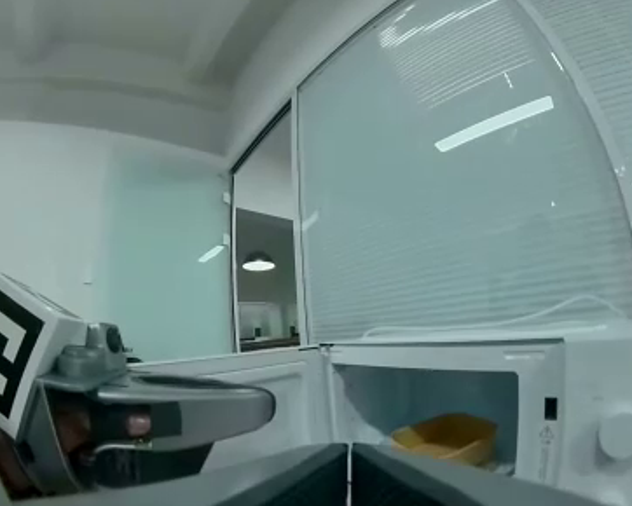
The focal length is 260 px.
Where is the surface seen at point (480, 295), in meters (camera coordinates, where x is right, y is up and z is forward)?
(0.394, -0.089, 0.554)

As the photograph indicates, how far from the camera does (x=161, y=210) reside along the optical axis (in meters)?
1.740

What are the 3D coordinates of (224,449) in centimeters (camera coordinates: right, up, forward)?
(-13.3, -25.5, 28.6)

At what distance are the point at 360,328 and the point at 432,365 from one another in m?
0.591

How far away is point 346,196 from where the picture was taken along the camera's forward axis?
0.991 meters

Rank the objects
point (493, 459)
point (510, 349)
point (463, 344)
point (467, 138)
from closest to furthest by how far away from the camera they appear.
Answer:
point (510, 349), point (463, 344), point (493, 459), point (467, 138)

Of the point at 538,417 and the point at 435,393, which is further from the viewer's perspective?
the point at 435,393

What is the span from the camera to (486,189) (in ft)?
1.931

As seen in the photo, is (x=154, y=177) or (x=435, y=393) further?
(x=154, y=177)

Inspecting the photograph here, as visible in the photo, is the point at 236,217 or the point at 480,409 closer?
the point at 480,409

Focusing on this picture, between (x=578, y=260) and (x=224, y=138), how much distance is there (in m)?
2.454

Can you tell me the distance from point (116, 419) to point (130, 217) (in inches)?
75.10

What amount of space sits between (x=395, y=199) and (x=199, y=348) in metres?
1.471

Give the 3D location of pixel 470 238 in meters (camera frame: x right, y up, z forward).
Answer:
(0.382, 0.051, 0.603)

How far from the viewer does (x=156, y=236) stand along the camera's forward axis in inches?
65.50

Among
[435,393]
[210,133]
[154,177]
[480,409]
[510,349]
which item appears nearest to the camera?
[510,349]

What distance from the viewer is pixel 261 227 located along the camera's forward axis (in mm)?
2143

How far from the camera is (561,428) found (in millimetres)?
131

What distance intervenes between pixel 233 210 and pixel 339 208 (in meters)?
1.291

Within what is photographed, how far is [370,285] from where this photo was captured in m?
0.834

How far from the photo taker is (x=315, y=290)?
41.63 inches

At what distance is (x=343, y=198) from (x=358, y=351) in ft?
2.427

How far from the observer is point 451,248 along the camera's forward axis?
2.094ft
